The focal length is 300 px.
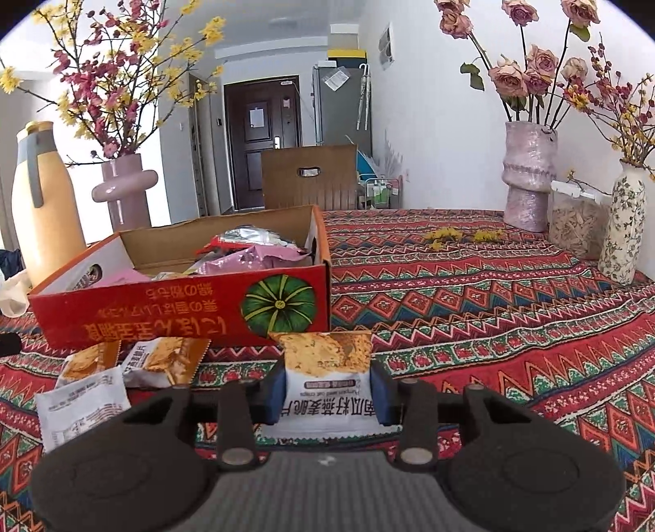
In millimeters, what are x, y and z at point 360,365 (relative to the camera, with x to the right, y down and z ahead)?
(13, 29, 124)

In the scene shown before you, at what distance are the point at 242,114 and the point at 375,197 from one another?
11.073ft

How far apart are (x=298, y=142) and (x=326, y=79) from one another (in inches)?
73.96

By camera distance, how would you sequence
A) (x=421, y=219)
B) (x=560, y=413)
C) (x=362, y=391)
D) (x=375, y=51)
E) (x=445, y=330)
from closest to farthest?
1. (x=362, y=391)
2. (x=560, y=413)
3. (x=445, y=330)
4. (x=421, y=219)
5. (x=375, y=51)

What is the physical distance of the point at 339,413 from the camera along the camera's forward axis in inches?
4.46

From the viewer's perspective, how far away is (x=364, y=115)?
2635mm

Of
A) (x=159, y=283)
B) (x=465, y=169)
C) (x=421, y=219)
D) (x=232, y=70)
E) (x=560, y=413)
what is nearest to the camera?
(x=560, y=413)

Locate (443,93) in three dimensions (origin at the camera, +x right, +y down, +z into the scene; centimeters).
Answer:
(52.8, -93.2, 110.4)

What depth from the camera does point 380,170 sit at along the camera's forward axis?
2.512 metres

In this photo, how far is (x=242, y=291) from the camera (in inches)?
8.55

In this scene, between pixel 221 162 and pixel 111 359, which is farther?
pixel 221 162

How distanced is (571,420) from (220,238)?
322 mm

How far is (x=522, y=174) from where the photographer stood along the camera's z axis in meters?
0.500

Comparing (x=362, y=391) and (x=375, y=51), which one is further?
(x=375, y=51)

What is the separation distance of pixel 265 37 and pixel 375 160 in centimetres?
254.9

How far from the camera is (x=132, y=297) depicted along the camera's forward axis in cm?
21.0

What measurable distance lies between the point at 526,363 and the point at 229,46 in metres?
4.813

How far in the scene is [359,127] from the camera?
270.2cm

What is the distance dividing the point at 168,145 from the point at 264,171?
2.028 meters

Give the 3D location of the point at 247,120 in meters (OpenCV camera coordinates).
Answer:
(-1.239, -2.684, 3.995)

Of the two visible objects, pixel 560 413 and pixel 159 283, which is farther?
pixel 159 283

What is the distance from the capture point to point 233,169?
14.056 feet

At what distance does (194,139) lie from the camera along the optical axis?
10.013ft
